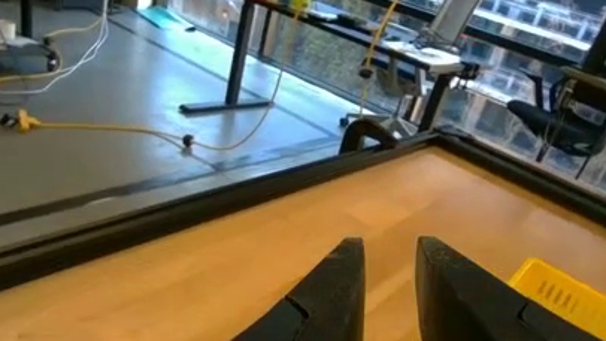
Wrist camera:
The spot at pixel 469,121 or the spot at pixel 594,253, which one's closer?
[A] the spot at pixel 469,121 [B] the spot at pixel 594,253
B

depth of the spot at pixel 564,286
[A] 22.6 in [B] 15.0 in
B

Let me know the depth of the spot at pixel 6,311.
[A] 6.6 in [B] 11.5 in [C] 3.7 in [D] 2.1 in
B

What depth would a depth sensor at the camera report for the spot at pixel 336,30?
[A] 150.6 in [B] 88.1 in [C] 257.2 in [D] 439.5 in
B

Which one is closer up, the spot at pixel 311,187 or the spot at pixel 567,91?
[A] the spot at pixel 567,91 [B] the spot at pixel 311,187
B

